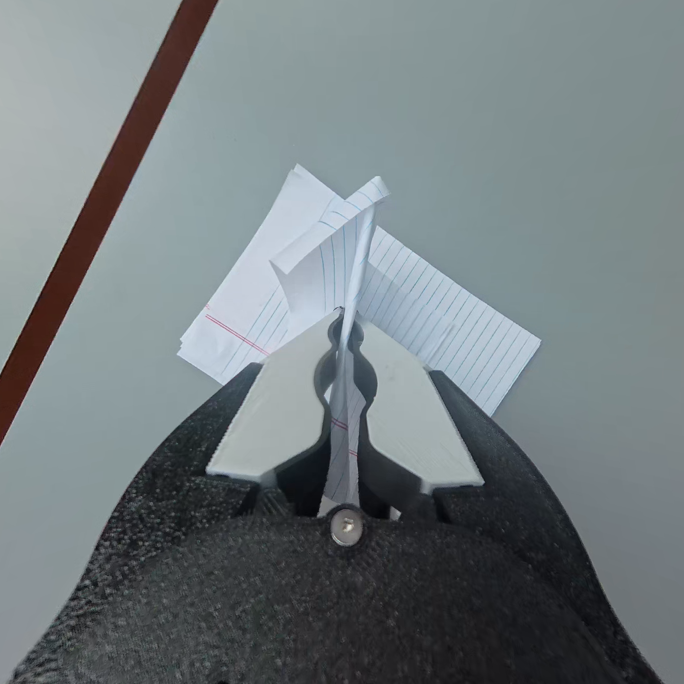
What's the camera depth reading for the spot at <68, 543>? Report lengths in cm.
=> 18.5 cm
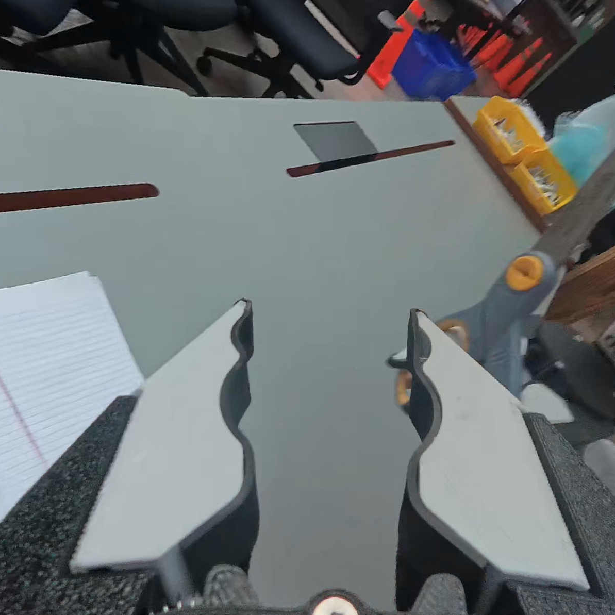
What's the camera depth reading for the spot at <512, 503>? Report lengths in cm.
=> 6.6 cm
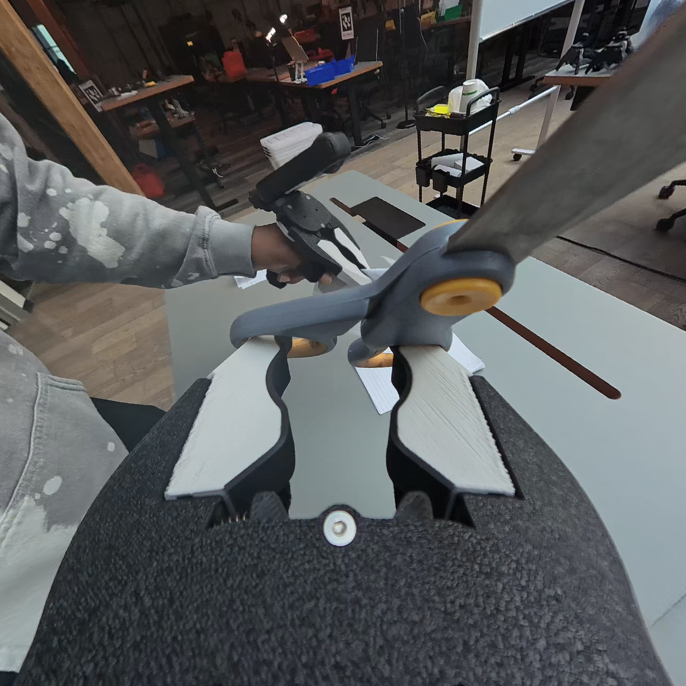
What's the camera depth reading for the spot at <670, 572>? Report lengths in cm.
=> 28.0 cm
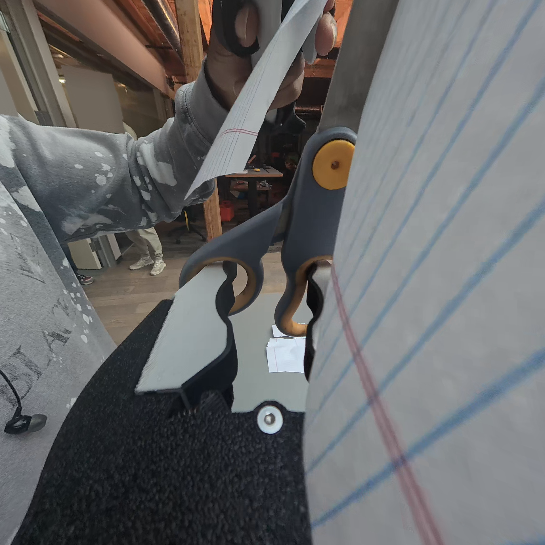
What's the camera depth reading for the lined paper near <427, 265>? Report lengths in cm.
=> 3.9 cm
